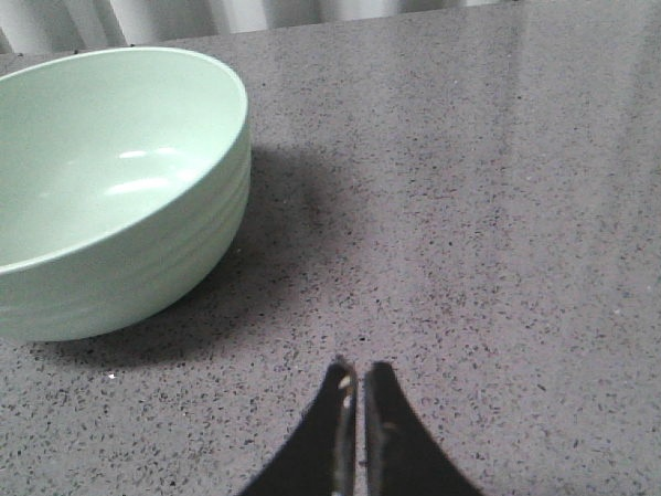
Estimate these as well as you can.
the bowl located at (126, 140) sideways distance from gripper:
150 millimeters left
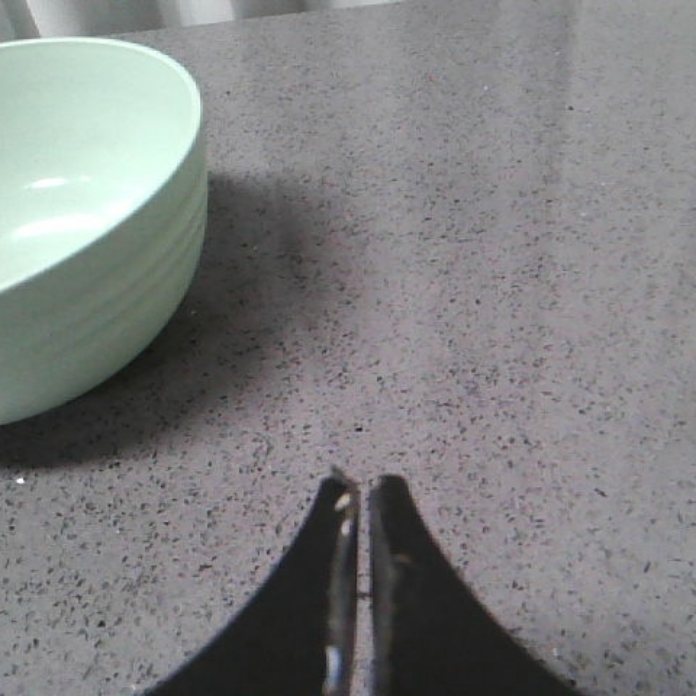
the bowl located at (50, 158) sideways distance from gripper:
148 millimeters left
